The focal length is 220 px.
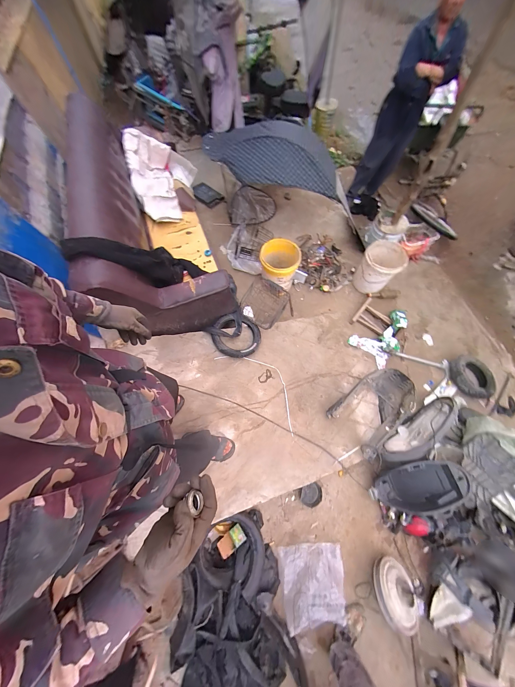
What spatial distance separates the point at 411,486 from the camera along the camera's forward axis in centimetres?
132.5

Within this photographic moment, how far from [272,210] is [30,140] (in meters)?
1.708

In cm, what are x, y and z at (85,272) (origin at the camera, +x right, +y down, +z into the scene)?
(-81.7, -33.6, 106.7)

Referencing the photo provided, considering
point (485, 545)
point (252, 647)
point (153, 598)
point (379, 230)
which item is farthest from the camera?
point (379, 230)

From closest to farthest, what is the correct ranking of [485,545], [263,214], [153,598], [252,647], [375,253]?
[153,598], [252,647], [485,545], [375,253], [263,214]

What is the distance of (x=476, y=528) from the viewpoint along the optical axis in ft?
4.038

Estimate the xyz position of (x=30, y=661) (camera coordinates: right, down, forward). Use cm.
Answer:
(-16.1, 22.5, 16.0)

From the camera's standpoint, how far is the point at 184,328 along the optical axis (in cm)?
154.9

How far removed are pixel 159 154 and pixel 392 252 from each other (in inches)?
77.28

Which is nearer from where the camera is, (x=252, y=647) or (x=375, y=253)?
(x=252, y=647)

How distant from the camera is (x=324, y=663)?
3.698 ft

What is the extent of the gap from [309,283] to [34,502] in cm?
198.0

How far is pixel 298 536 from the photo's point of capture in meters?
1.303

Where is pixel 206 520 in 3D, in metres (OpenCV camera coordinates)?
(-0.083, 0.286, 0.362)

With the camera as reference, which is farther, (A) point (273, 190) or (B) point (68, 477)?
(A) point (273, 190)

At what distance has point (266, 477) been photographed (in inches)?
47.65

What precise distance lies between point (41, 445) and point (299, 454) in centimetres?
133.8

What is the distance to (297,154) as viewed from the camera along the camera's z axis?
4.842 feet

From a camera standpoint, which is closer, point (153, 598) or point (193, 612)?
point (153, 598)

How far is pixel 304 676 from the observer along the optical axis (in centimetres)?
108.7

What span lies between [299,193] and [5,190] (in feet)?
6.714

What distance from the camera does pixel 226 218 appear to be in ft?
6.875

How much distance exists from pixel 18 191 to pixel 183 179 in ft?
4.318
